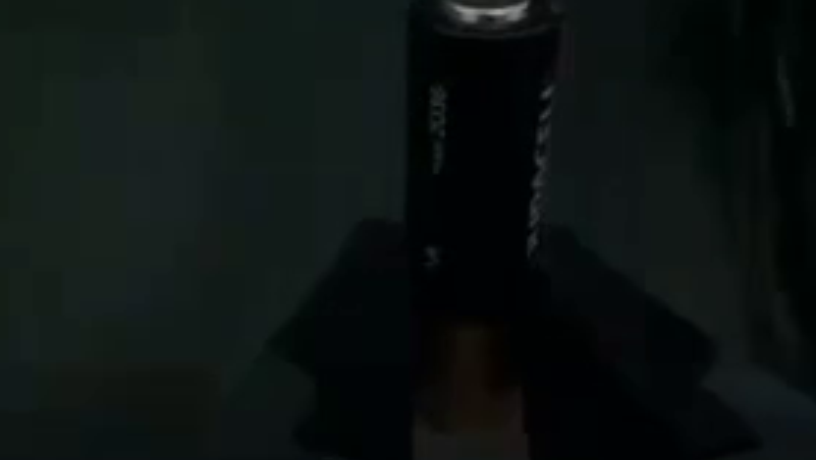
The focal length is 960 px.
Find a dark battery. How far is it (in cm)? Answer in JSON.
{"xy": [484, 28], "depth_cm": 8.2}
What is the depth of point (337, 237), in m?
0.26
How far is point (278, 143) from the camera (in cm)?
26.3
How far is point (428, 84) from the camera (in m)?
0.09
